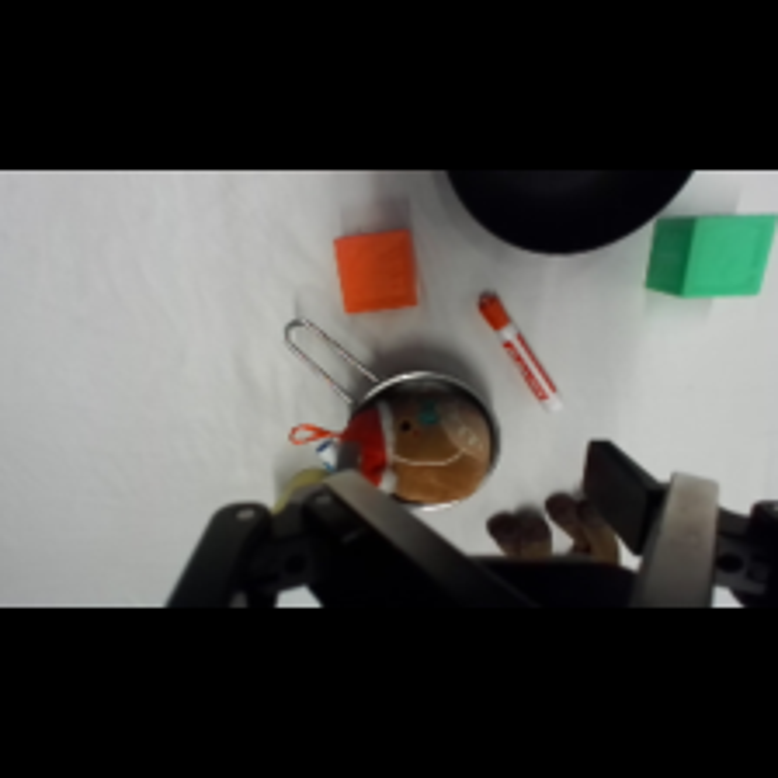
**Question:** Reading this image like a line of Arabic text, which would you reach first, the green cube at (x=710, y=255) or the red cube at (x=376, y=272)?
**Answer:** the green cube

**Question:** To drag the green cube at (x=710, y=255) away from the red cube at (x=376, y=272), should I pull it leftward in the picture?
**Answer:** no

